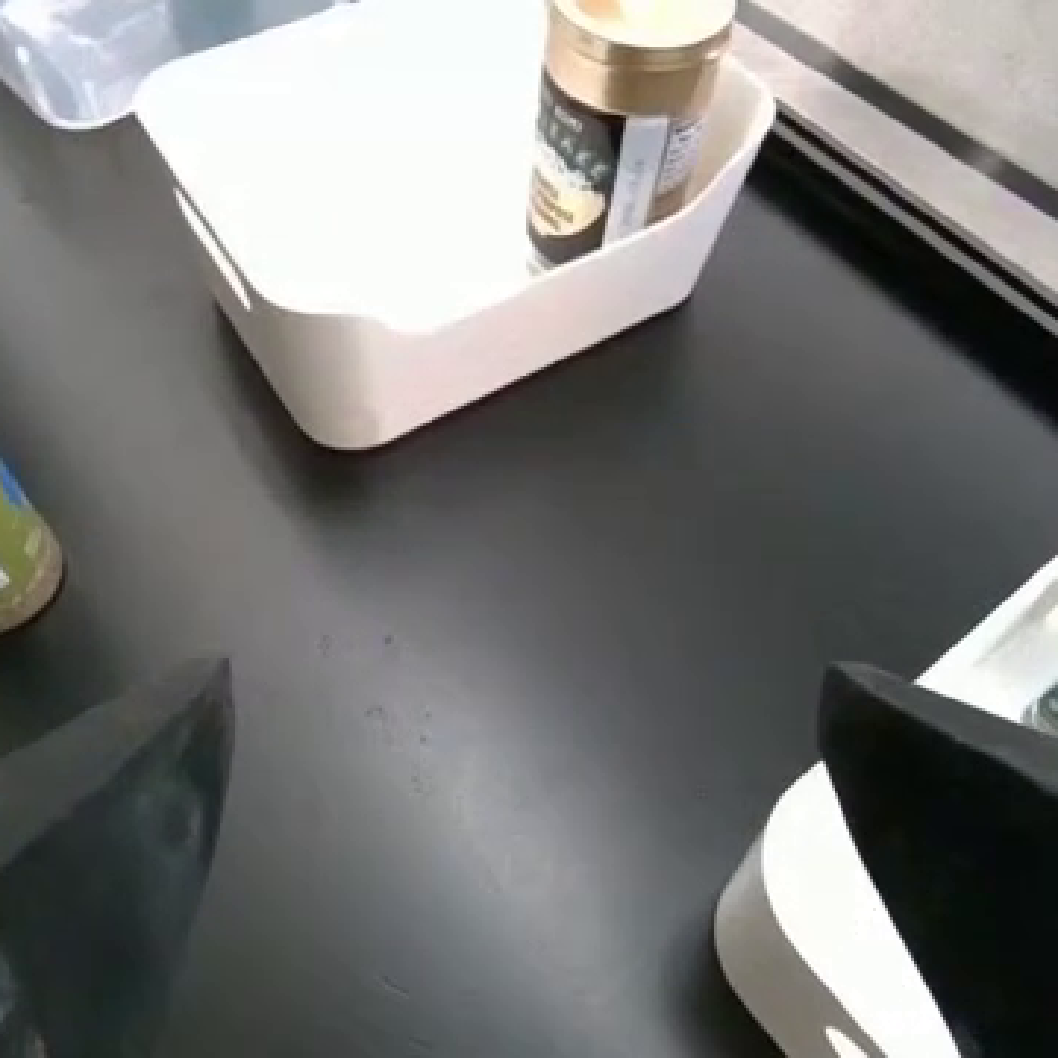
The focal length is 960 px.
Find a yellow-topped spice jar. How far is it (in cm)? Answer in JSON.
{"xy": [630, 54], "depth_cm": 29.2}
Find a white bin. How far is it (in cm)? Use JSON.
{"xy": [345, 130], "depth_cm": 38.4}
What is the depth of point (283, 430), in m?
0.362
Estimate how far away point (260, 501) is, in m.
0.345
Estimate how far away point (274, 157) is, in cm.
37.4
